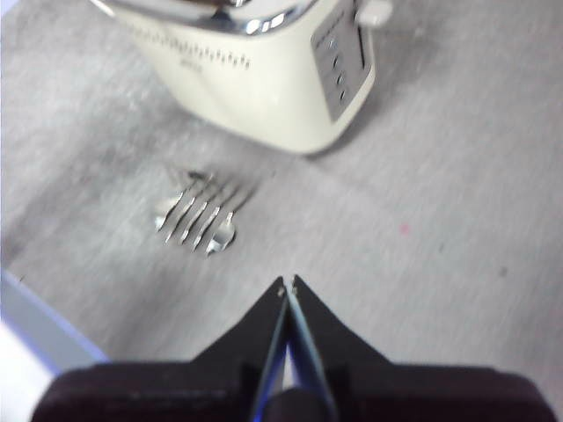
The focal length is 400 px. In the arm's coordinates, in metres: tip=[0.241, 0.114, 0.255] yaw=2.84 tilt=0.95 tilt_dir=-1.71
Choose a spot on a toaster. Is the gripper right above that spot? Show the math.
Toaster: at (265, 79)
Where the gripper would land: (351, 400)
Gap right in the picture ≈ -0.044 m
Gap up in the picture ≈ 0.232 m
Picture right, in the arm's axes = (cos(yaw), sin(yaw)) = (cos(2.84), sin(2.84)) = (-0.955, 0.297)
Picture up, in the arm's axes = (-sin(yaw), cos(yaw)) = (-0.297, -0.955)
Move = gap right × picture right + gap up × picture up = -0.044 × (-0.955, 0.297) + 0.232 × (-0.297, -0.955) = (-0.027, -0.235) m
New position = tip + move = (0.241, 0.114) + (-0.027, -0.235) = (0.214, -0.121) m
Distance to move = √((-0.027)² + (-0.235)²) = 0.237 m
Lined up (within 0.02 m)? 0.237 ≥ 0.02, so no
